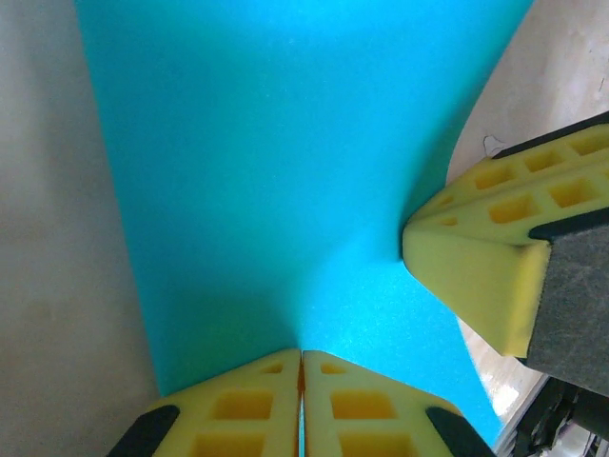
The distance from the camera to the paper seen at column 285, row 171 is 7.5 centimetres.
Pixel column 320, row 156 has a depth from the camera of 7.9 centimetres.
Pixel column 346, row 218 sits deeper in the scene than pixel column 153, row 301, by 2.6 centimetres.
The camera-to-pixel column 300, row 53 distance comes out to 6.9 centimetres.
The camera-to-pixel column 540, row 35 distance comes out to 13.1 centimetres.
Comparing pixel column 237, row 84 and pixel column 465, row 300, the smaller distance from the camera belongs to pixel column 237, row 84.
